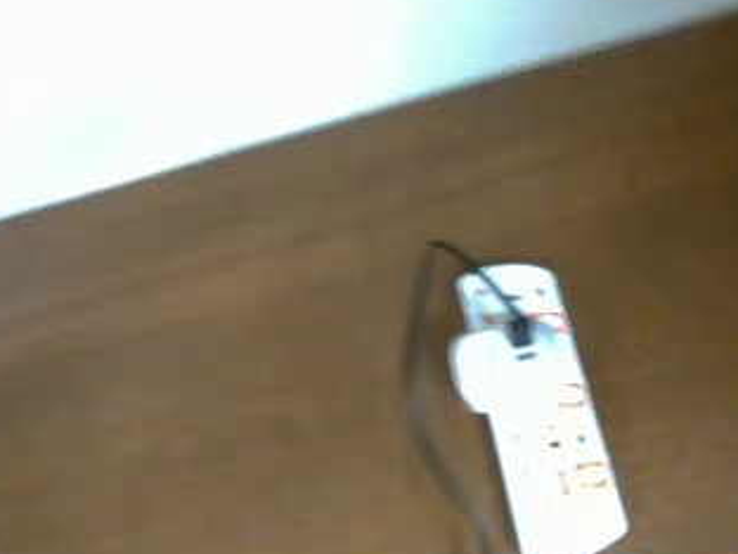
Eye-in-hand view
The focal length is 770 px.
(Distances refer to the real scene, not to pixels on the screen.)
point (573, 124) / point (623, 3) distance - 10.4 cm
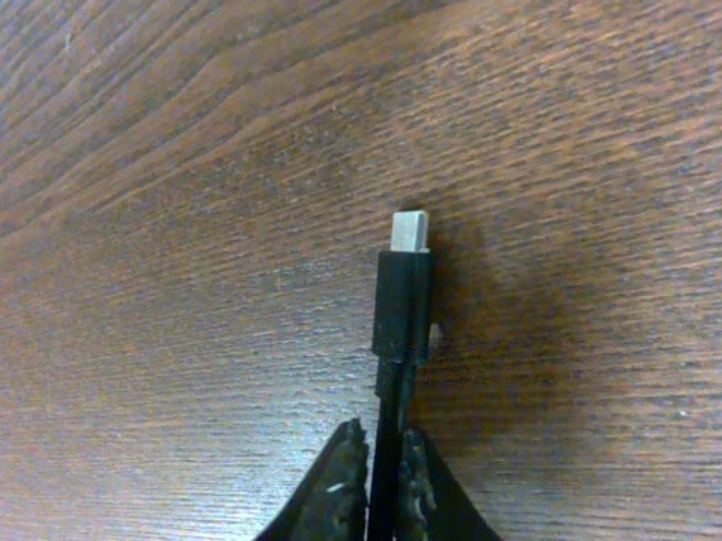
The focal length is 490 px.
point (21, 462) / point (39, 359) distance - 6.0 cm
